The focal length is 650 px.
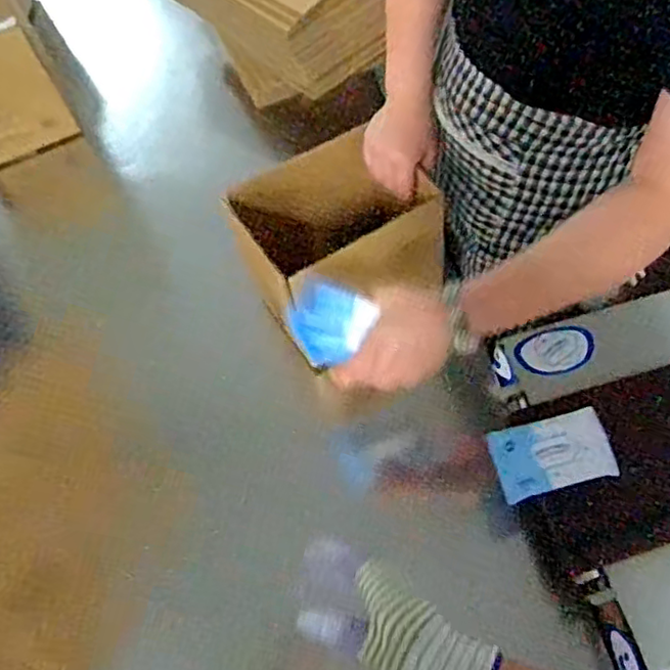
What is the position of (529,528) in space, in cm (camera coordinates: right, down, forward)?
(27.0, 26.8, 85.7)

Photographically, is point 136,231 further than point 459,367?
Yes

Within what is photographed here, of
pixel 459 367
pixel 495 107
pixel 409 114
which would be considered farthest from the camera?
pixel 459 367

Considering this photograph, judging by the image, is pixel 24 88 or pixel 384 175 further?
pixel 24 88

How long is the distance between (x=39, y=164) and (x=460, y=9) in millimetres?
902

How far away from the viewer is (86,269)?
4.560 feet

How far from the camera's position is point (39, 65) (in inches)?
52.17

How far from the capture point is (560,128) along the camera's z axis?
753 mm

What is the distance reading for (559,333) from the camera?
86.6cm

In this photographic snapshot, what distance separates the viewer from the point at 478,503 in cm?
91.8

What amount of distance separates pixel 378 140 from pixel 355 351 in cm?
35.7

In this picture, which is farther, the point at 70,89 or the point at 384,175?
the point at 70,89

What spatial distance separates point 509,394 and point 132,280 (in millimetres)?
840

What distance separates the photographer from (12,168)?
1365 mm

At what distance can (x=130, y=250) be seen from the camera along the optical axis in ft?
4.535

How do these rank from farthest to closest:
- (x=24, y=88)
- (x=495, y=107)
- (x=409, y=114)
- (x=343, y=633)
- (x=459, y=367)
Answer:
(x=24, y=88) → (x=459, y=367) → (x=409, y=114) → (x=495, y=107) → (x=343, y=633)

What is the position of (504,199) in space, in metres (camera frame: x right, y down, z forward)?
(0.226, -0.175, 0.849)

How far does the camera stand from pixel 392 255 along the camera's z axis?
83.8 cm

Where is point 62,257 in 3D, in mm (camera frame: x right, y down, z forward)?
(-518, -144, 1391)

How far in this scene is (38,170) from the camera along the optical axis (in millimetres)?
1366

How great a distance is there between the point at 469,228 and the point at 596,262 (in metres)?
0.317

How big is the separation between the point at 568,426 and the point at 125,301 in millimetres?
961

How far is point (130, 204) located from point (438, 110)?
2.384ft
